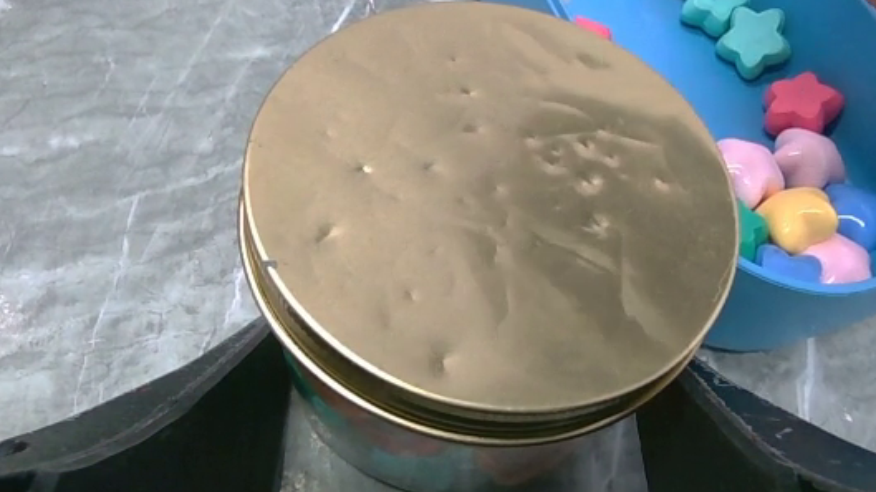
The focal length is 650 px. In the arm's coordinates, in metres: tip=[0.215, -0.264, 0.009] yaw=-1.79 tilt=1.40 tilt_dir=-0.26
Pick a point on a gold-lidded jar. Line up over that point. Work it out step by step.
Gold-lidded jar: pixel (487, 209)
Going straight down, the gripper lands at: (468, 341)
Error right in the image ≈ -0.006 m, ignoring height (the point only appears right of the landing spot because of the viewpoint)
Error up in the image ≈ -0.001 m
Image right, in the arm's axes = (cos(yaw), sin(yaw)) = (cos(-1.79), sin(-1.79)) = (-0.217, -0.976)
Image up, in the arm's axes = (-sin(yaw), cos(yaw)) = (0.976, -0.217)
Move = error right · image right + error up · image up = -0.006 · (-0.217, -0.976) + (-0.001) · (0.976, -0.217) = (0.000, 0.006) m
New position = tip + move = (0.215, -0.264) + (0.000, 0.006) = (0.215, -0.258) m
Length of the move = √(0.000² + 0.006²) = 0.006 m
Lined up before the move (within 0.02 m)? 0.006 < 0.02, so yes
